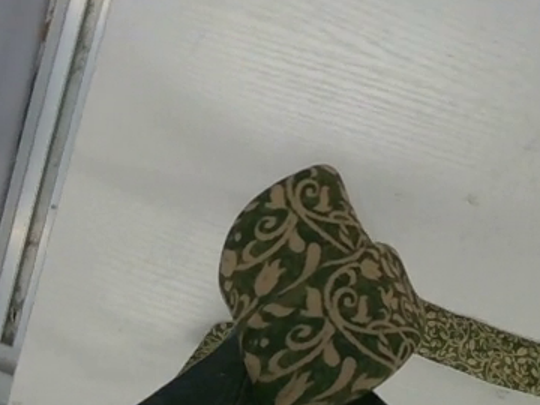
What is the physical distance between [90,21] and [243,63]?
9.6cm

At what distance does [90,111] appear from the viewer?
1.256 ft

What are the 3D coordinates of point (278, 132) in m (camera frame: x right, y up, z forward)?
(0.005, 0.039, 0.374)

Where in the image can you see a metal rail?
(44, 174)

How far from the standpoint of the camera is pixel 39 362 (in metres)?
0.404

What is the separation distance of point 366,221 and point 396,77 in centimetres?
8.3

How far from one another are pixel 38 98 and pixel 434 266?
0.844 feet

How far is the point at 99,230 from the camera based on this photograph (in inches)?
15.40

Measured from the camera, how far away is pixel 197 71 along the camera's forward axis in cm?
37.4

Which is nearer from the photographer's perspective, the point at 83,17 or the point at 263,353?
the point at 263,353

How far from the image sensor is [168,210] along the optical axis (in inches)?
15.18

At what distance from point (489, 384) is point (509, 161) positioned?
0.441ft

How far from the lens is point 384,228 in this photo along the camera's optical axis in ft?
1.230

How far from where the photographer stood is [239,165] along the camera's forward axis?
0.378 metres

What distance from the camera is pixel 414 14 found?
359 millimetres

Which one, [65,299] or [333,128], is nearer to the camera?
[333,128]

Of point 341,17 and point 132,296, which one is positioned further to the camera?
point 132,296

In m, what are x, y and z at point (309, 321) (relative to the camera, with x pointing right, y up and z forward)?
(0.006, -0.018, 0.096)
